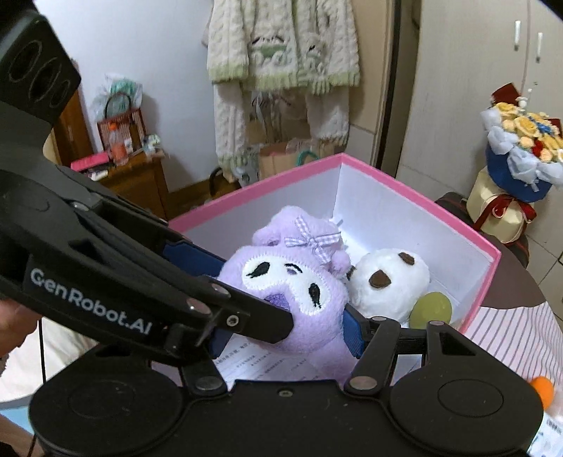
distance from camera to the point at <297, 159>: 97.5 cm
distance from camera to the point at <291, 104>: 115.0 cm
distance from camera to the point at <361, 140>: 105.2 cm
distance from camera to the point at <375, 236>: 29.5 cm
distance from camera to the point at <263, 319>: 10.7 cm
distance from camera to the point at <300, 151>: 99.0 cm
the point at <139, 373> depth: 5.6 cm
